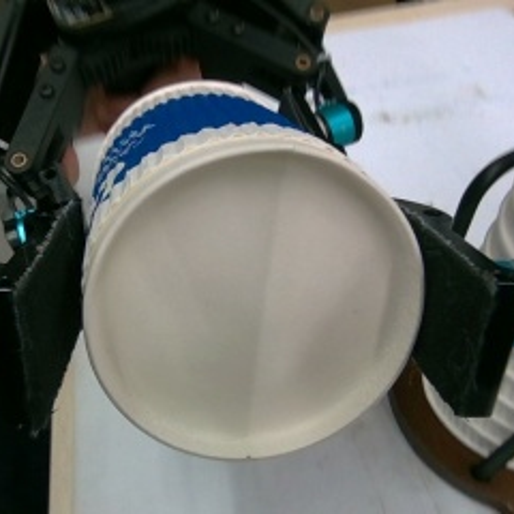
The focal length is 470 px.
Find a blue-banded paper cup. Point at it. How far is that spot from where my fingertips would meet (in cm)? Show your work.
Where the fingertips would meet: at (231, 283), depth ≈ 11.2 cm
Blue-banded paper cup: at (313, 315), depth ≈ 8.7 cm
Forward = object depth − fingertip depth = 8.7 − 11.2 = -2.5 cm
Right of the fingertips ≈ 1.3 cm
Down from the fingertips ≈ 0.5 cm
Distance = √(forward² + right² + down²) = √((-2.5)² + 1.3² + 0.5²) = 2.9 cm
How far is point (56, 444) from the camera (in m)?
0.242
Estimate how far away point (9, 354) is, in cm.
7.7
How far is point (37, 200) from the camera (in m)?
0.150
